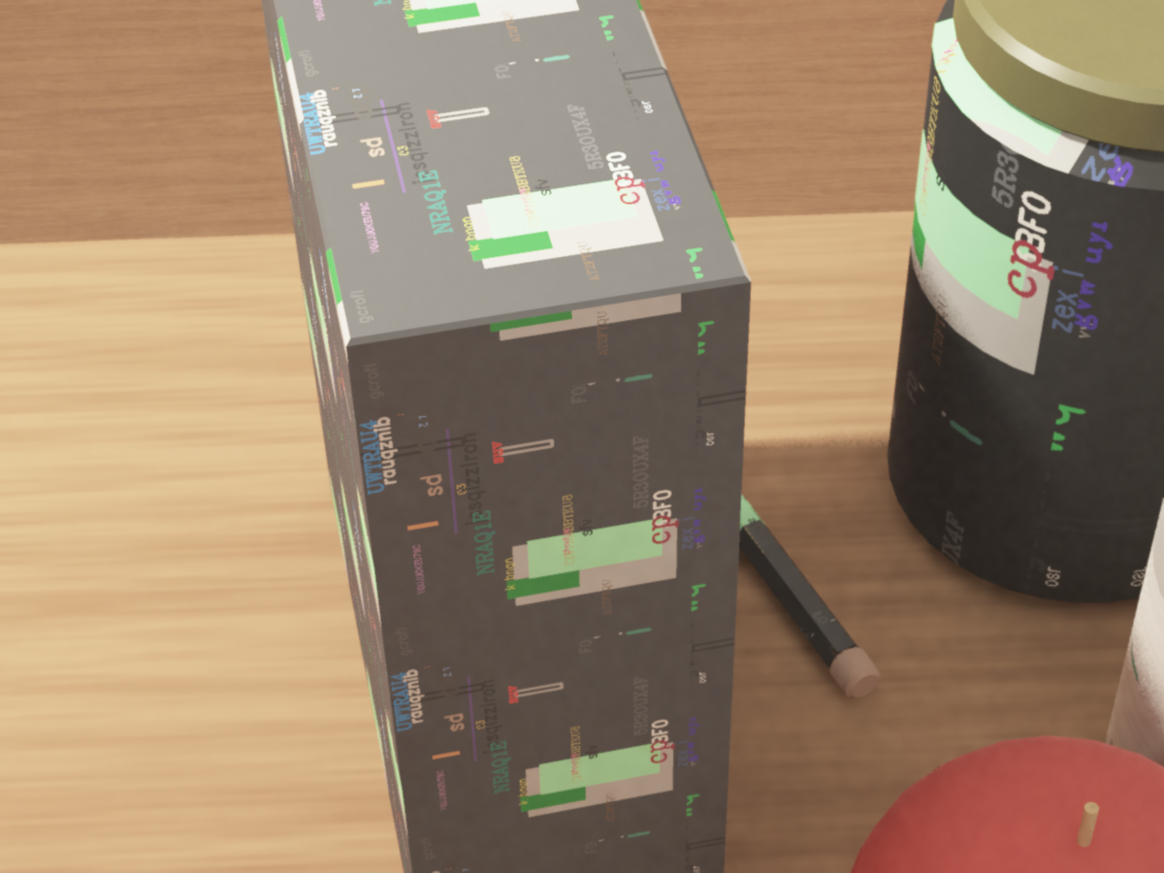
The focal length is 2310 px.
**Depth reading at the pencil at (806, 606)?
A: 54.2 cm
B: 31.4 cm
C: 160.8 cm
D: 93.3 cm**
A: 54.2 cm

**Range to the surface at (544, 508)?
A: 37.8 cm
B: 163.4 cm
C: 78.6 cm
D: 18.2 cm**
A: 37.8 cm

**Checking: how far is the surface at (442, 161) from my camera right now?
A: 71.9 cm
B: 37.2 cm**
B: 37.2 cm

**Is the surface at (1049, 306) in front of the surface at (98, 209), as seen from the camera?
A: Yes
B: No**
A: Yes

**Do you think the surface at (736, 704) or the surface at (158, 30) is closer to the camera?
A: the surface at (158, 30)
B: the surface at (736, 704)**
B: the surface at (736, 704)

**Depth to the surface at (861, 767), please.
A: 52.0 cm
B: 97.6 cm**
A: 52.0 cm

